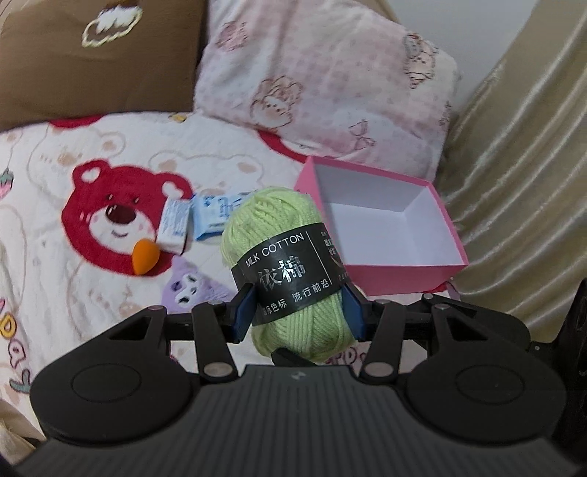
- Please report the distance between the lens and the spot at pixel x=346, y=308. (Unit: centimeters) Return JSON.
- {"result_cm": 12.8}
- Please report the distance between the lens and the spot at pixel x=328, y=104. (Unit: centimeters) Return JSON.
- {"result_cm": 56.9}
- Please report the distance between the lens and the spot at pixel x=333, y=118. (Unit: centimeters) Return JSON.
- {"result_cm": 58.2}
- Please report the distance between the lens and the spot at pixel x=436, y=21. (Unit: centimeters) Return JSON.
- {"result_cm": 58.1}
